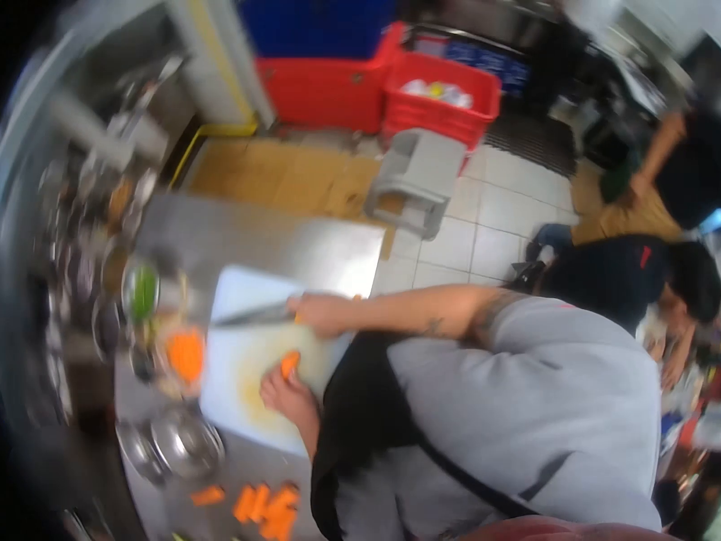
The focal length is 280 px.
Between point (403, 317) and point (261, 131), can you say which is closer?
point (403, 317)

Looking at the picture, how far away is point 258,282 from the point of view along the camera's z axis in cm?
60.2

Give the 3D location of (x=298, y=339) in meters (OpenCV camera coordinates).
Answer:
(-0.136, 0.147, 0.574)

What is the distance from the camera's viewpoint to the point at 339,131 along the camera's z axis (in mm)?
1406

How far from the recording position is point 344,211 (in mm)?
1565

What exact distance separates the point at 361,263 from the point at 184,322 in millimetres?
487

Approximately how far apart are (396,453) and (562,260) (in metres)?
1.060

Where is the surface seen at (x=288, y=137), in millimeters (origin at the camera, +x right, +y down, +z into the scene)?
(-472, -818, 1548)

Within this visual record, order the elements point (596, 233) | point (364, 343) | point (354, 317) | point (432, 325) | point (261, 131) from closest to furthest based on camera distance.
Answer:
point (432, 325), point (354, 317), point (364, 343), point (596, 233), point (261, 131)

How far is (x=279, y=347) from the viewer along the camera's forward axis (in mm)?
570

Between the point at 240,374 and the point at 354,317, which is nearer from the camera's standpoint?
the point at 354,317

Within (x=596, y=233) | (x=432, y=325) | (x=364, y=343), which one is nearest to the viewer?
(x=432, y=325)

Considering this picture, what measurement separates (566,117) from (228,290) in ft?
7.500

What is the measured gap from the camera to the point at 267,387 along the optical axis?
0.498 metres

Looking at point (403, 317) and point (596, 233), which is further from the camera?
point (596, 233)

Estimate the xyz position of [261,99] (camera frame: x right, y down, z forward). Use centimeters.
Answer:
(-59.3, -94.6, 127.5)

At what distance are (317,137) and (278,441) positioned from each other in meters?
1.606

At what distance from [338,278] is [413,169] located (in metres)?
0.746

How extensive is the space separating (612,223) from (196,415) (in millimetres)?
1527

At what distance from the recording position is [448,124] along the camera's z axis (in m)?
1.070

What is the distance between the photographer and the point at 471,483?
0.135 meters

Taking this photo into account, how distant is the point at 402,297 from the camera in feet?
1.327

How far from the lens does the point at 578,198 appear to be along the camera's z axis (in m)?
1.390
